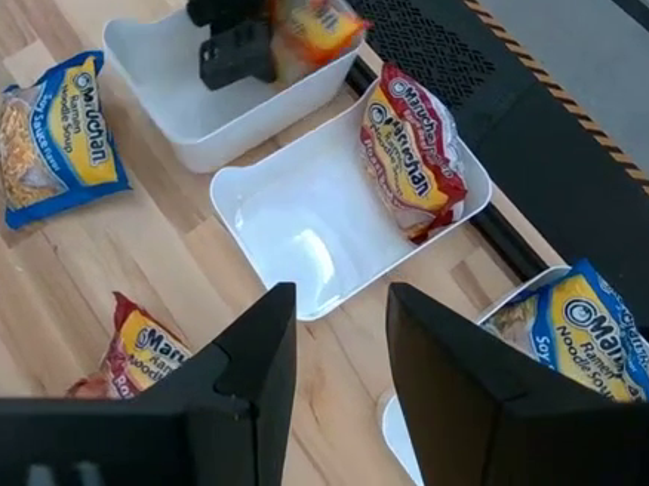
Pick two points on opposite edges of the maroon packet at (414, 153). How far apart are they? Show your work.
True span ≈ 13.4 cm
Endpoints: (382, 68), (441, 225)
Span in pixels = √((441 − 382)² + (225 − 68)²) = 168 px
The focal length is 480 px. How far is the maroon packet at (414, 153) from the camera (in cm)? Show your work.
Depth = focal length × true span / span in pixels = 480 × 13.4 / 168 = 38.3 cm
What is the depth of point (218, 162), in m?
0.45
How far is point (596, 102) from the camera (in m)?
1.38
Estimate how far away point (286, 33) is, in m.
0.41
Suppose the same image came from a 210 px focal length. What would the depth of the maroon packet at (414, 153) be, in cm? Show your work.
Depth = focal length × true span / span in pixels = 210 × 13.4 / 168 = 16.8 cm
